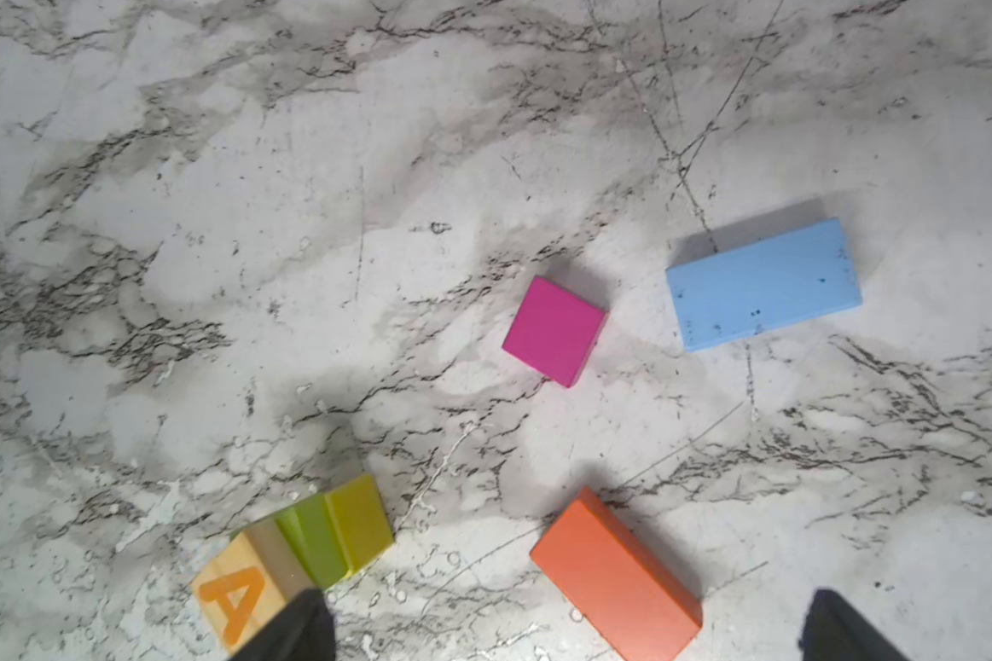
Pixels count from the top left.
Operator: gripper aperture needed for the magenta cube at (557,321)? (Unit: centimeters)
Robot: 3.1 cm
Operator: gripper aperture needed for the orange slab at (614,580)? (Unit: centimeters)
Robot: 3.2 cm
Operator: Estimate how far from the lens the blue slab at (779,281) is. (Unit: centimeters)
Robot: 19.4 cm
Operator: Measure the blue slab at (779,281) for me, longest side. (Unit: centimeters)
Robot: 6.0 cm
